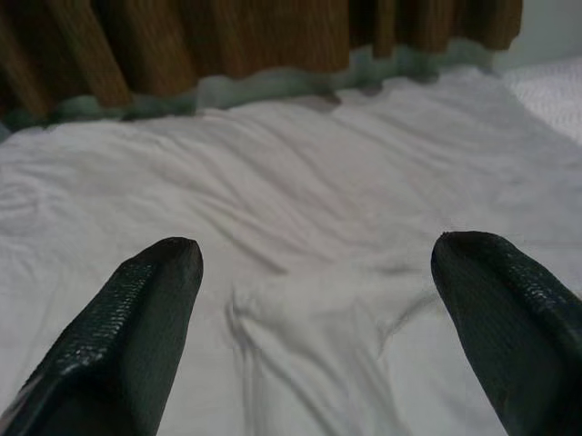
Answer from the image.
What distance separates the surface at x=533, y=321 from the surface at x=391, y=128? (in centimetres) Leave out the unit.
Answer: 78.6
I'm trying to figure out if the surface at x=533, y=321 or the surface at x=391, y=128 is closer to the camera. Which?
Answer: surface at x=533, y=321
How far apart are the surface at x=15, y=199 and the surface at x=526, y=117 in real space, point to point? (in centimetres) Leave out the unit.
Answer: 104.6
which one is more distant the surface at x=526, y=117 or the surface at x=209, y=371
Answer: surface at x=526, y=117
